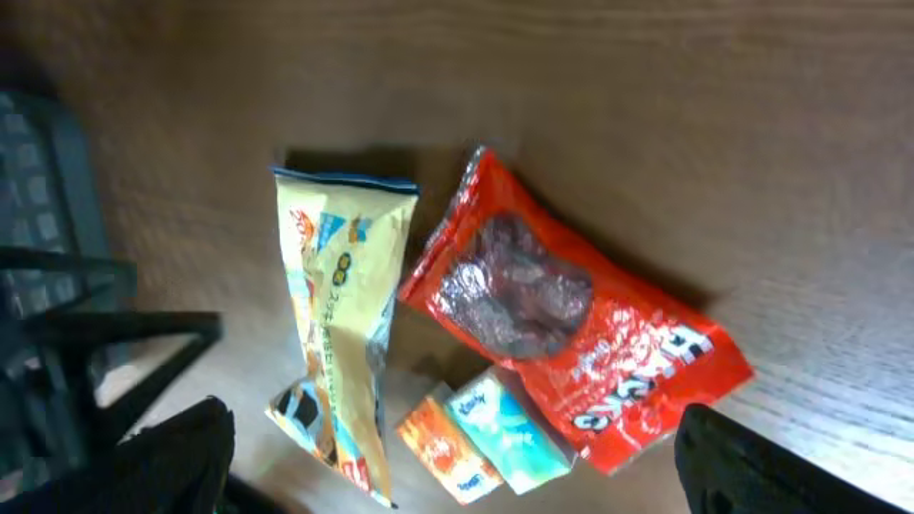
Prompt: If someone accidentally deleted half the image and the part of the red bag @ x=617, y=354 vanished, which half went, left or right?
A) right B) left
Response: A)

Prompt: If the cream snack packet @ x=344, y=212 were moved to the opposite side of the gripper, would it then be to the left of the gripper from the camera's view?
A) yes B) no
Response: B)

